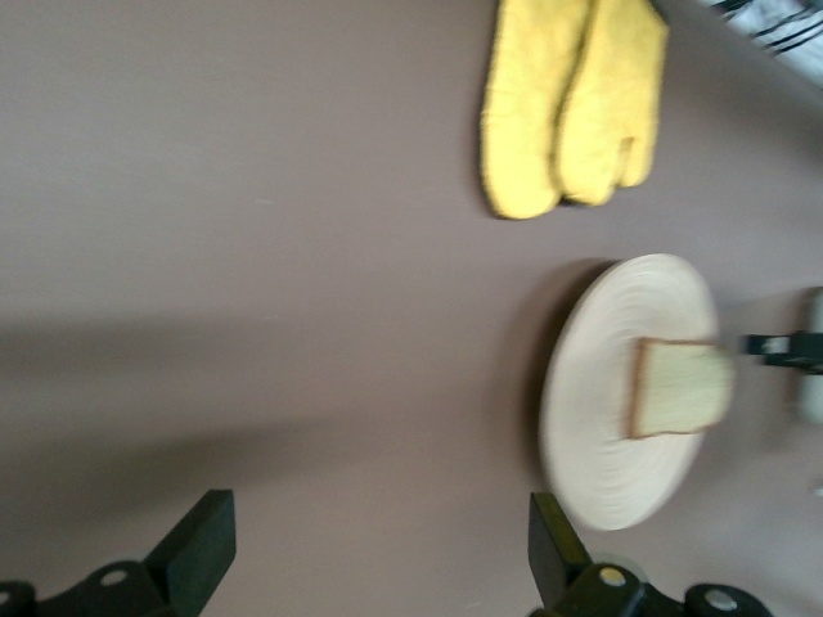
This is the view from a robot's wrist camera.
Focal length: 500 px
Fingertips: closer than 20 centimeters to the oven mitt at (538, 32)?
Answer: No.
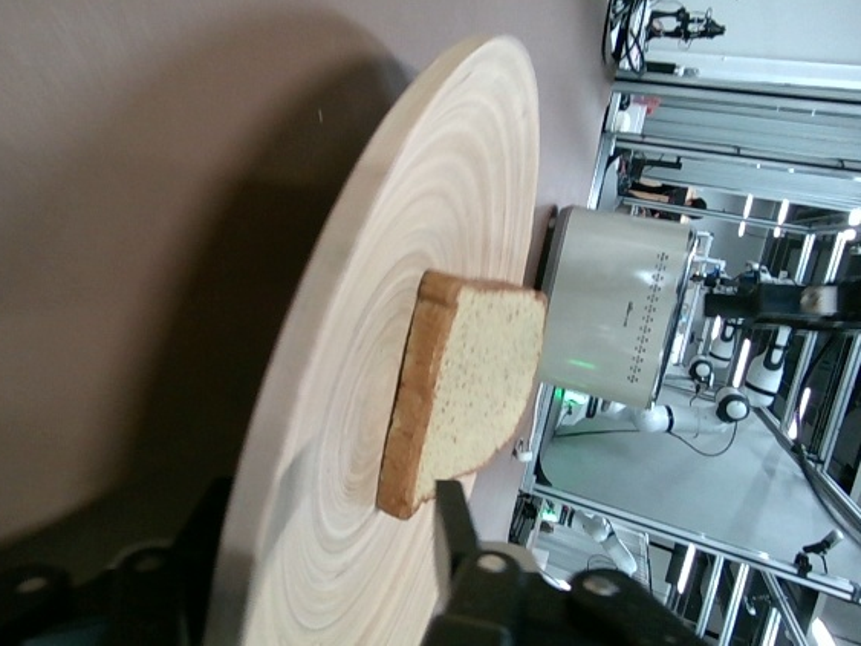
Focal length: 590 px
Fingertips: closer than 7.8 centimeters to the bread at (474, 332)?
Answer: No.
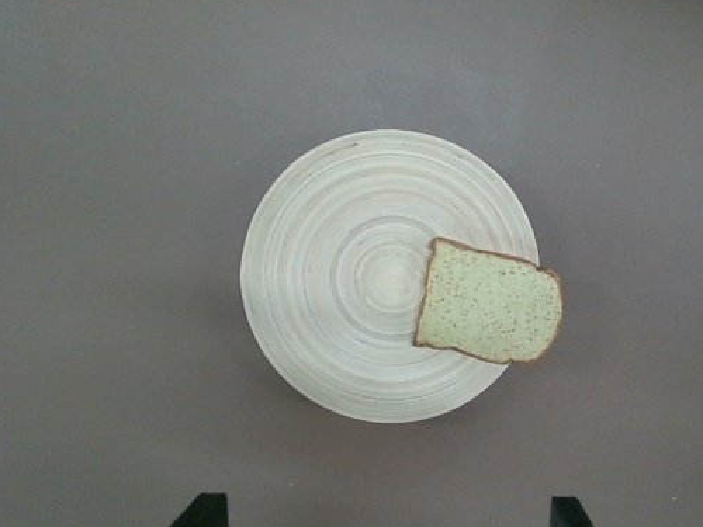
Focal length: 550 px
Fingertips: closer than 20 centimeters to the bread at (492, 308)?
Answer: No.
